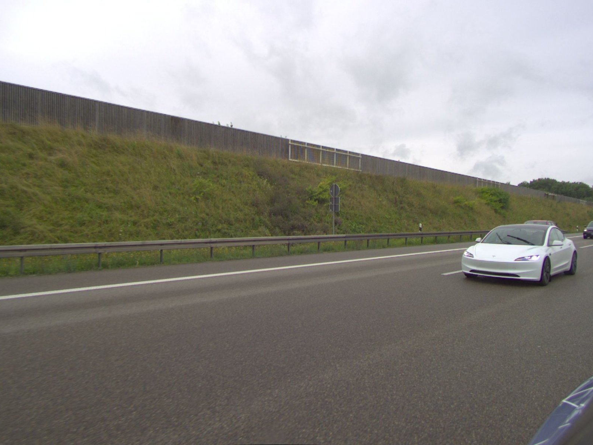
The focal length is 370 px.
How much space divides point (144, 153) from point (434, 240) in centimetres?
2005

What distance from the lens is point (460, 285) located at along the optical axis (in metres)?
8.74

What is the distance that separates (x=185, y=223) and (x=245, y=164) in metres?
10.2

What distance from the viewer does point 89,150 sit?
1940 cm

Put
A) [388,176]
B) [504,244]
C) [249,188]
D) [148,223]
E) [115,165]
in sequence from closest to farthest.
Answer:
1. [504,244]
2. [148,223]
3. [115,165]
4. [249,188]
5. [388,176]

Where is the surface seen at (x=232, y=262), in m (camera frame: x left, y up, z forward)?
(2.24, -1.33, 12.69)

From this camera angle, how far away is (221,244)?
554 inches

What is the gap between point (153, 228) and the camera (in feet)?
54.4

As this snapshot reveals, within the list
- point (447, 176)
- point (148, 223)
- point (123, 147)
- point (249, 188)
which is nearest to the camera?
point (148, 223)

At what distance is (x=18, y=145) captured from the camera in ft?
55.3

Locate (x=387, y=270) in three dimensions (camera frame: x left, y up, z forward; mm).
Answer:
(-2671, -1349, 11057)

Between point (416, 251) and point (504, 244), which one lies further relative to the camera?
point (416, 251)

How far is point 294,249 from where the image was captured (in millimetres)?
17507

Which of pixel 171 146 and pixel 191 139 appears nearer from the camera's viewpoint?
pixel 171 146

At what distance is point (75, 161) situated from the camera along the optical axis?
1760cm

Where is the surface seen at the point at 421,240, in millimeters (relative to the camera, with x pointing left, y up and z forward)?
(-8484, -1149, 25579)

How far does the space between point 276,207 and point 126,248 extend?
11.6 metres

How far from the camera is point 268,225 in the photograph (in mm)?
21166

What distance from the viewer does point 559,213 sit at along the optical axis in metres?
74.6

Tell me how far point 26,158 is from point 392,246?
743 inches

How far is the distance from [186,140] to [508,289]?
23.0 meters

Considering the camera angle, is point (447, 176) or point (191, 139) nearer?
point (191, 139)

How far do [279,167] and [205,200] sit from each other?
995cm
